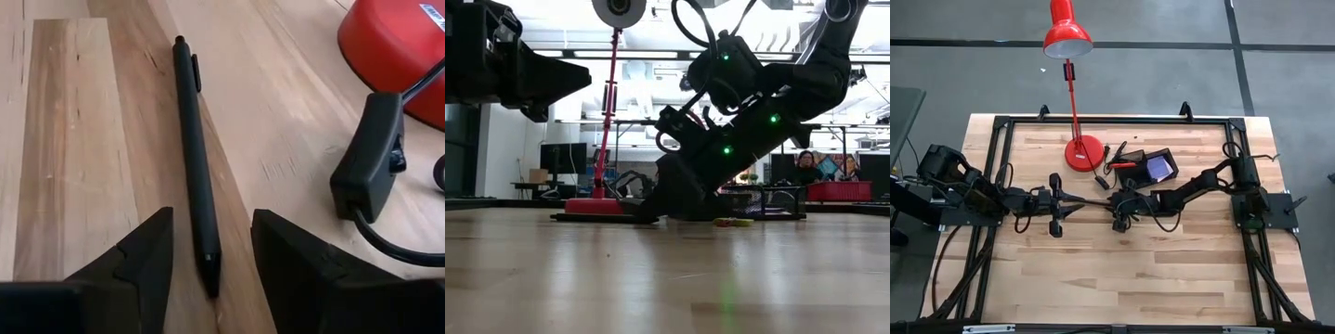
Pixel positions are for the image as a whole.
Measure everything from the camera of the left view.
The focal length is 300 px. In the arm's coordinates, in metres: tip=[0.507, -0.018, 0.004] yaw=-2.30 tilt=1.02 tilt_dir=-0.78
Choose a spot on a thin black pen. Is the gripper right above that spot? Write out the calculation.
Thin black pen: at (197, 159)
Going straight down, the gripper lands at: (215, 224)
Error right in the image ≈ -0.007 m
Error up in the image ≈ 0.029 m
Image right, in the arm's axes = (cos(yaw), sin(yaw)) = (cos(-2.30), sin(-2.30)) = (-0.666, -0.746)
Image up, in the arm's axes = (-sin(yaw), cos(yaw)) = (0.746, -0.666)
Move = error right × image right + error up × image up = -0.007 × (-0.666, -0.746) + 0.029 × (0.746, -0.666) = (0.026, -0.014) m
Target = tip + move = (0.507, -0.018) + (0.026, -0.014) = (0.533, -0.032) m
Length of the move = √(0.026² + (-0.014)²) = 0.030 m
Lined up (within 0.02 m)? 0.030 ≥ 0.02, so no
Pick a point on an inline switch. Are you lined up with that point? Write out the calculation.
Inline switch: at (368, 163)
Going straight down, the gripper lands at: (215, 224)
Error right in the image ≈ 0.056 m
Error up in the image ≈ 0.018 m
Image right, in the arm's axes = (cos(yaw), sin(yaw)) = (cos(-2.30), sin(-2.30)) = (-0.666, -0.746)
Image up, in the arm's axes = (-sin(yaw), cos(yaw)) = (0.746, -0.666)
Move = error right × image right + error up × image up = 0.056 × (-0.666, -0.746) + 0.018 × (0.746, -0.666) = (-0.024, -0.054) m
Target = tip + move = (0.507, -0.018) + (-0.024, -0.054) = (0.483, -0.072) m
Length of the move = √((-0.024)² + (-0.054)²) = 0.059 m
Lined up (within 0.02 m)? 0.059 ≥ 0.02, so no
